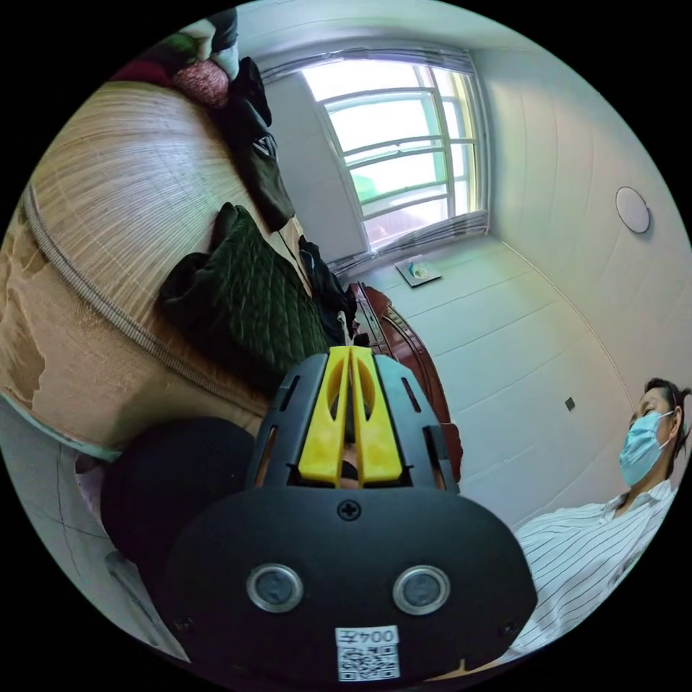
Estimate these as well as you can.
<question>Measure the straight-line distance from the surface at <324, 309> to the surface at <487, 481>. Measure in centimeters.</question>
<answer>204.6</answer>
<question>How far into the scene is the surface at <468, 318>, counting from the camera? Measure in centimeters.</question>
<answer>226.9</answer>
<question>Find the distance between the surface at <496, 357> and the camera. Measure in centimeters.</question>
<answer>192.0</answer>
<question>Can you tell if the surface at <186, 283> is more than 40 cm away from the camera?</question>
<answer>no</answer>
